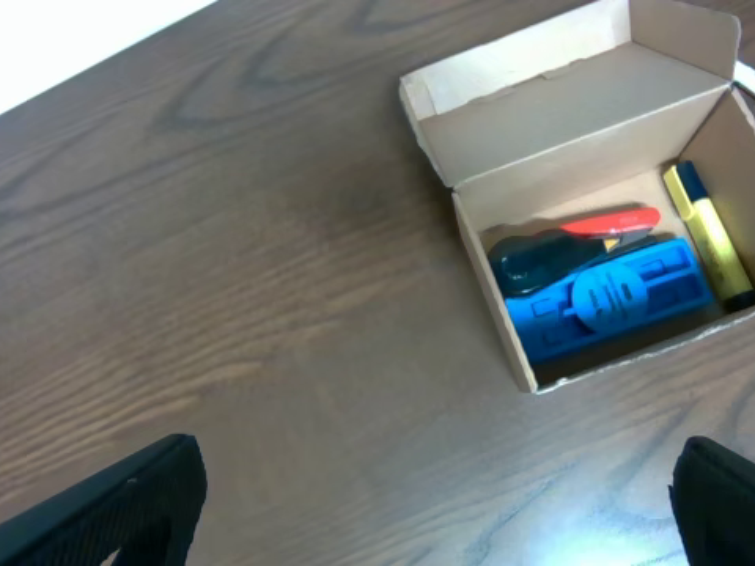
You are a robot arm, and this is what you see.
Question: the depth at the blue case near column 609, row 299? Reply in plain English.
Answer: The blue case has a depth from the camera of 36.9 cm.

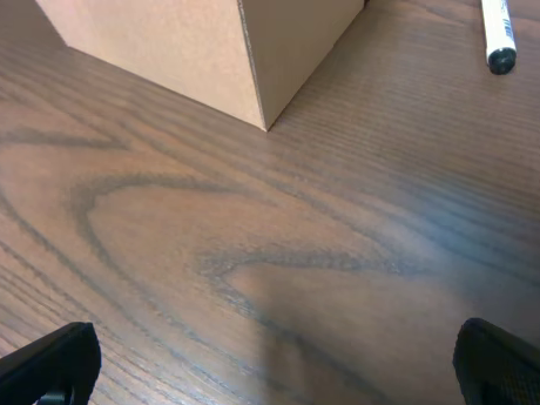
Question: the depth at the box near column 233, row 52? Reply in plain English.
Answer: The box has a depth from the camera of 18.7 cm.

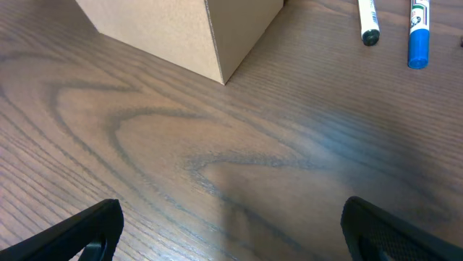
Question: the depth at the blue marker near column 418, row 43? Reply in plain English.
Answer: The blue marker near column 418, row 43 has a depth from the camera of 21.7 cm.

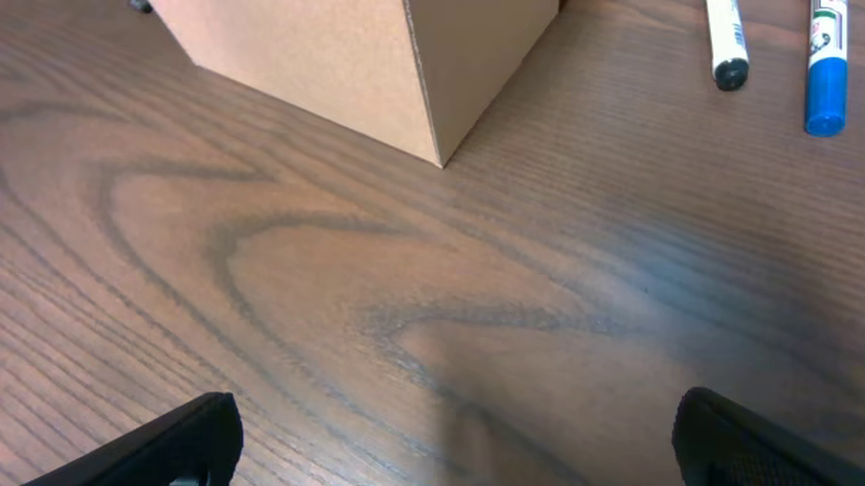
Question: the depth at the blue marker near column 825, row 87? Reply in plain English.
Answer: The blue marker near column 825, row 87 has a depth from the camera of 21.7 cm.

